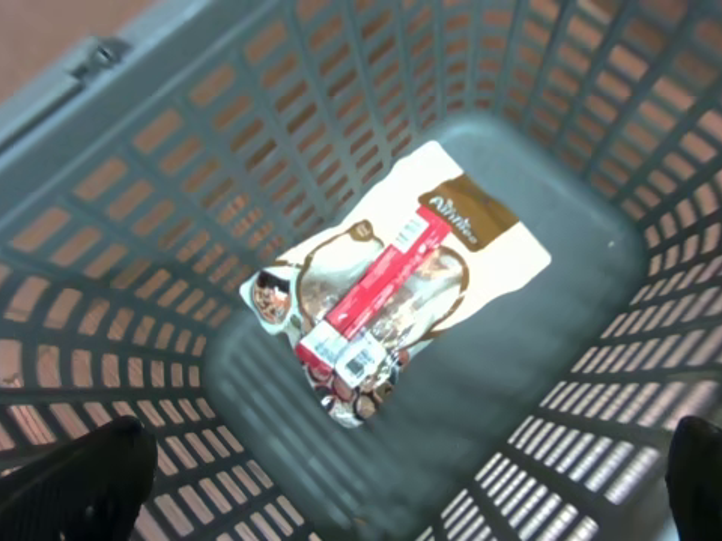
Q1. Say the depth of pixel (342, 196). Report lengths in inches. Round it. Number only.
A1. 17

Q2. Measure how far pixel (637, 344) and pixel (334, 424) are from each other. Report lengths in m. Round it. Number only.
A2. 0.24

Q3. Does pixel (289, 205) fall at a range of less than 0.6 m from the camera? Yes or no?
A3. yes

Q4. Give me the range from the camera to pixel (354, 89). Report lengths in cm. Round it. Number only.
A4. 34

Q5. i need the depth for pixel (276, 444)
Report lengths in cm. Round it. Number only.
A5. 40

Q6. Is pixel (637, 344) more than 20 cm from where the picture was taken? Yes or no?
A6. yes

